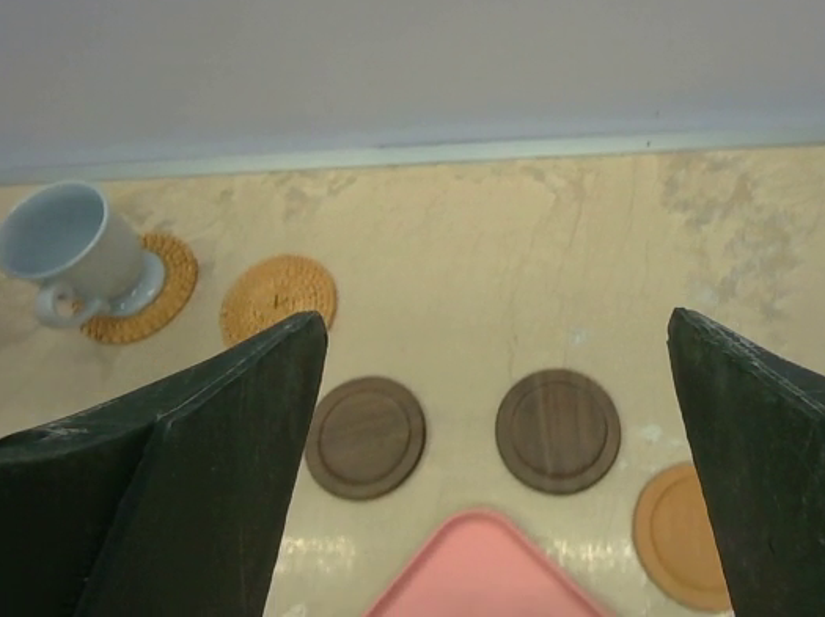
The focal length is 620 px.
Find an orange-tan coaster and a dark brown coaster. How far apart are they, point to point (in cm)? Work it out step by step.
Orange-tan coaster: at (286, 286), depth: about 52.3 cm
Dark brown coaster: at (558, 421), depth: about 44.8 cm
Offset in the image plane: about 24.2 cm
Depth offset = 52.3 - 44.8 = 7.5 cm
Total distance = sqrt(offset in the image plane^2 + depth offset^2) = sqrt(24.2^2 + 7.5^2) = 25.3 cm
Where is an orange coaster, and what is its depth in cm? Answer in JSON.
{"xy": [115, 330], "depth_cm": 51.3}
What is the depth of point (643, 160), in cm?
57.0
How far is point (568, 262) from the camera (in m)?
0.520
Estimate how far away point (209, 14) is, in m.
0.484
